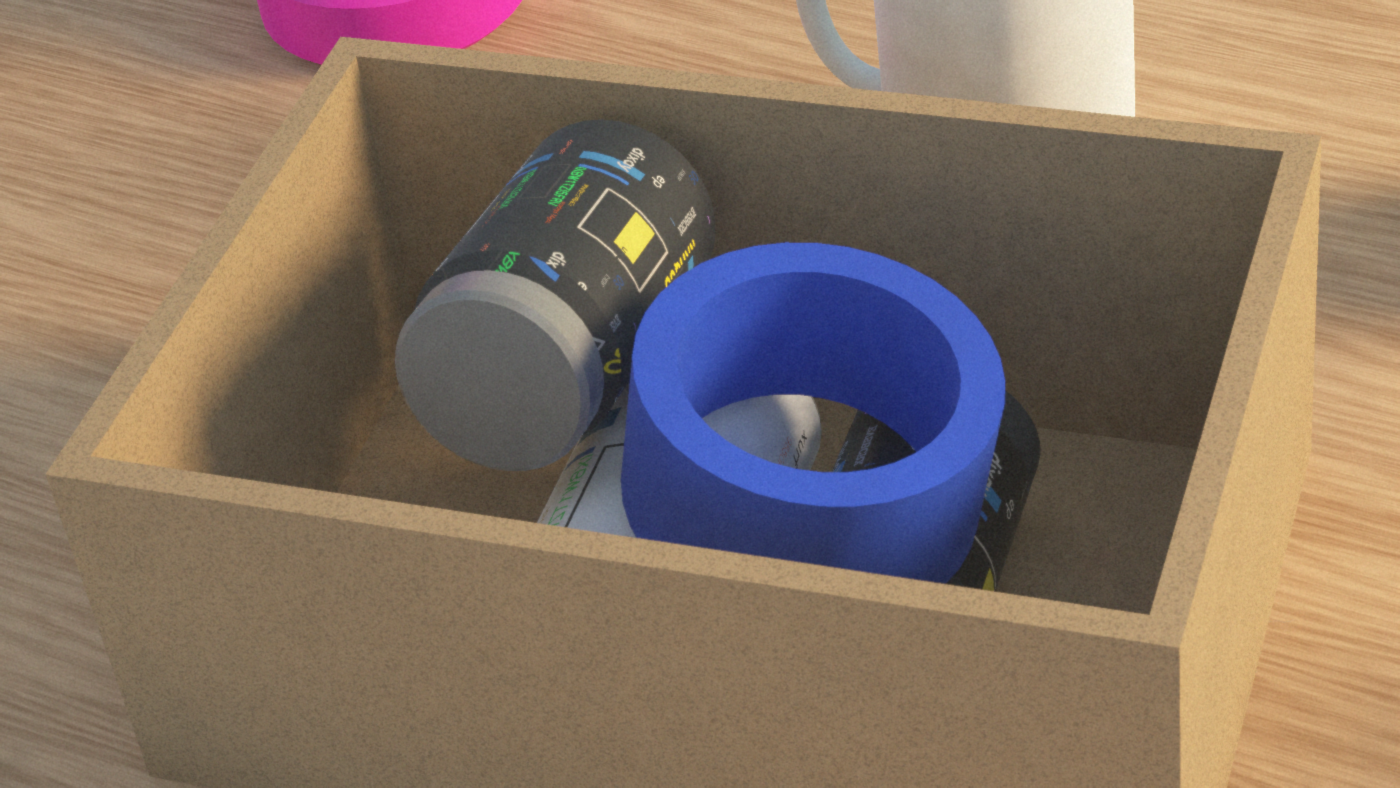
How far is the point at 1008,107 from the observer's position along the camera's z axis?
0.872 m

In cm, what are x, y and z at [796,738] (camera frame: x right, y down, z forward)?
(2.5, 8.8, 77.5)

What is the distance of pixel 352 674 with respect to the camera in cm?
81.5

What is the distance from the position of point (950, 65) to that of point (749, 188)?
0.095m

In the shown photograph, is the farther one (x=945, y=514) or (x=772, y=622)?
(x=945, y=514)

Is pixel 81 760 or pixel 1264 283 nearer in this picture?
pixel 1264 283

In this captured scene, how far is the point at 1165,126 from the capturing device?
33.77 inches

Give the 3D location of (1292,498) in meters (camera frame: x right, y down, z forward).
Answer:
(0.174, 0.031, 0.894)

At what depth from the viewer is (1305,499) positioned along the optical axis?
0.911m

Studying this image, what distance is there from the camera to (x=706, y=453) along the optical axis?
784 millimetres

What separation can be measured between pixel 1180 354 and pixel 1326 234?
123mm

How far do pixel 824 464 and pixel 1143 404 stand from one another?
0.099 m

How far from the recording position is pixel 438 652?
2.616 feet

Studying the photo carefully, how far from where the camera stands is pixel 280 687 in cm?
82.9

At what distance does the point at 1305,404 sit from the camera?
2.936 ft

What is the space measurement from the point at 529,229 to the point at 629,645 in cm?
13.3

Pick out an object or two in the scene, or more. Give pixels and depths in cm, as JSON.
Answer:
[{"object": "jar", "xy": [551, 295], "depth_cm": 82.2}]

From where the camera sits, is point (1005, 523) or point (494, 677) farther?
point (1005, 523)
